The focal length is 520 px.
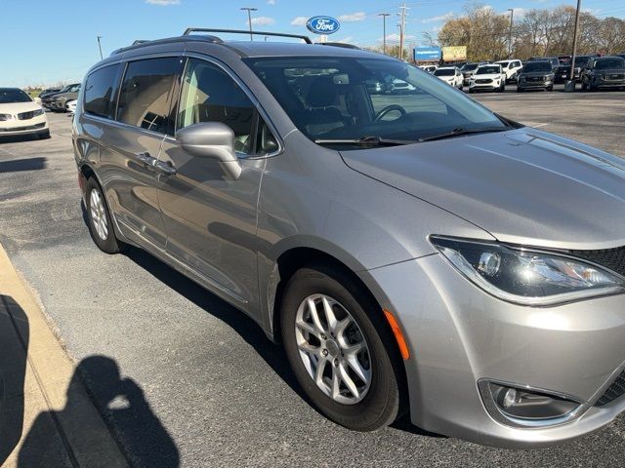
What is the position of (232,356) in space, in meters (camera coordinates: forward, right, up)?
(3.13, -0.48, -0.74)

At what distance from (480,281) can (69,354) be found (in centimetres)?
257

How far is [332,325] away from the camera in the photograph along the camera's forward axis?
2320 mm

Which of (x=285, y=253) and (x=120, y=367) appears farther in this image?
(x=120, y=367)

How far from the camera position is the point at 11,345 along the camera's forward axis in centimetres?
333

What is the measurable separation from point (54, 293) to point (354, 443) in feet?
9.71

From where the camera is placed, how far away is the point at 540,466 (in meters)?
2.17

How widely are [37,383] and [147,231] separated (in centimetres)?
133

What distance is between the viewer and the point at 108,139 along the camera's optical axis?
4223 millimetres

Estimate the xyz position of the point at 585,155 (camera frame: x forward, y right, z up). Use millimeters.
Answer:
(2787, 1463, 421)

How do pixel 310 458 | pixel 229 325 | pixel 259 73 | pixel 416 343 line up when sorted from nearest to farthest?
pixel 416 343, pixel 310 458, pixel 259 73, pixel 229 325

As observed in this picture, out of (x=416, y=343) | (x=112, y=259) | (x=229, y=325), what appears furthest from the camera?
(x=112, y=259)

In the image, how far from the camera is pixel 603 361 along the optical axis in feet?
6.00

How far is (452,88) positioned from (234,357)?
2429mm

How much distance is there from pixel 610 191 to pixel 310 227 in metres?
1.30

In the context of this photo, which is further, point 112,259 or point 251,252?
point 112,259

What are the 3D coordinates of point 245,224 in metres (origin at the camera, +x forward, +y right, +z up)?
(2.66, -0.34, 0.05)

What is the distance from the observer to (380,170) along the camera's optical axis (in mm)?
2246

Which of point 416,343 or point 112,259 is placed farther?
point 112,259

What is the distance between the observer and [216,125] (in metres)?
2.59

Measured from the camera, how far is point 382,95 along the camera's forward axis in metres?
3.33

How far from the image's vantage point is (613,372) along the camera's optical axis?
73.5 inches

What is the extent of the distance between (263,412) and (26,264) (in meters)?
3.46
